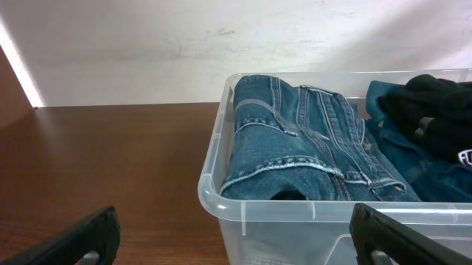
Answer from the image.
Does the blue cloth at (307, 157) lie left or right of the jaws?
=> Right.
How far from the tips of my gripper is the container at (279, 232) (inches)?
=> Approx. 4 inches.
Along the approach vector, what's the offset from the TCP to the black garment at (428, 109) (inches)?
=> Approx. 8 inches.
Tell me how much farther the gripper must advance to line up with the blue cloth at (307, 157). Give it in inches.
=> Approx. 4 inches.
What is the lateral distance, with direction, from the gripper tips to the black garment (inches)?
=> Right 9 inches.
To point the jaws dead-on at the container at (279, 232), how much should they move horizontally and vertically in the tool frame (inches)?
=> Right 1 inch, down 3 inches.
